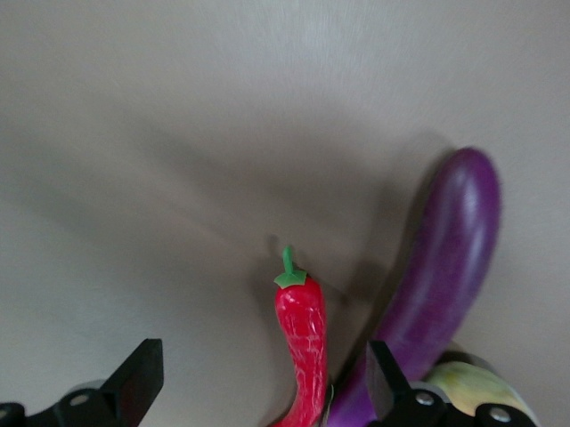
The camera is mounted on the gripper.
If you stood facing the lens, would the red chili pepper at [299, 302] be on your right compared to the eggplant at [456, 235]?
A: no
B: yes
B
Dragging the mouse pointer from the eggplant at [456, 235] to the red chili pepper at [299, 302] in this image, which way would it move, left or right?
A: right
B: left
B
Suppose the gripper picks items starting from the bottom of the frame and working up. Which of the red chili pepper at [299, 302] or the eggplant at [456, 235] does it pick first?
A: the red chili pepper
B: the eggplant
A
